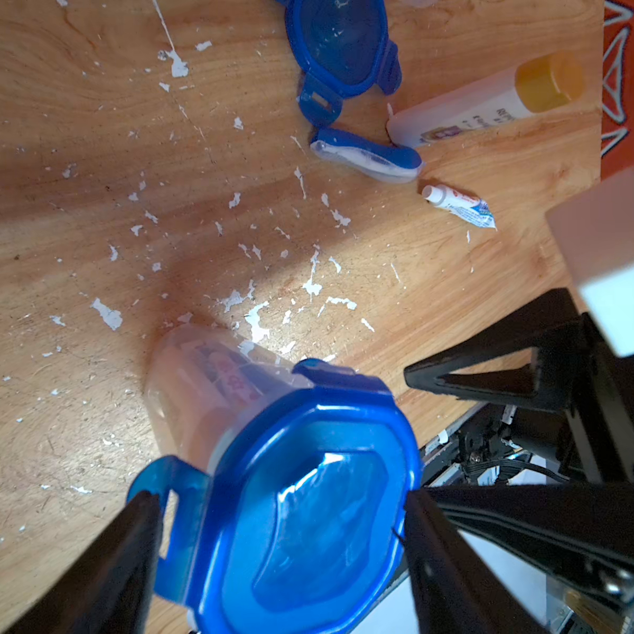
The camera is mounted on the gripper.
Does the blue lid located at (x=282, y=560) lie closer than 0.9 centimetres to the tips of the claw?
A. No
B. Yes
A

